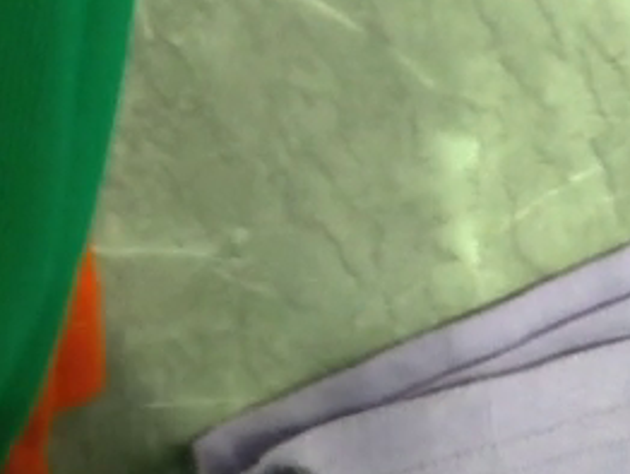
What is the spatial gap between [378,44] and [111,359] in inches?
2.48

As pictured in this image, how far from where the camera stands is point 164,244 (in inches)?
5.55

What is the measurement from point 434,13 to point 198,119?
4.1 cm

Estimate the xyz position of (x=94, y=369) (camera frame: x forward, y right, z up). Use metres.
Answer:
(0.128, -0.030, -0.018)

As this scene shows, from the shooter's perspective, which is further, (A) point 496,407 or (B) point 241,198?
(A) point 496,407

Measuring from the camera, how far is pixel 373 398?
16.0cm

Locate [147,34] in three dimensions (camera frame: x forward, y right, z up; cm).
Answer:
(13.5, -2.3, 2.8)

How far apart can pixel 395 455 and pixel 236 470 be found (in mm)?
29

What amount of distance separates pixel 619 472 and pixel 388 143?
8.4 centimetres

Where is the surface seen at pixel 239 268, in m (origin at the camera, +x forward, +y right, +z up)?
(0.147, -0.012, -0.005)

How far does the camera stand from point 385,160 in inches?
6.06

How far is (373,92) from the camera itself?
0.496 ft

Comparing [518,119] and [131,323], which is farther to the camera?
[518,119]

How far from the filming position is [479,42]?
15.7 centimetres

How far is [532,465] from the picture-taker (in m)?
0.176

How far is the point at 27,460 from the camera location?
11.9 cm

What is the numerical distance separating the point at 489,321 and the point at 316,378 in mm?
34

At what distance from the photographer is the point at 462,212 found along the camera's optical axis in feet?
0.529

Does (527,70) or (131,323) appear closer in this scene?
(131,323)

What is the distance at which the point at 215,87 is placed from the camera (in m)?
0.141

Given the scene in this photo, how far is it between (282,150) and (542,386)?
68 mm
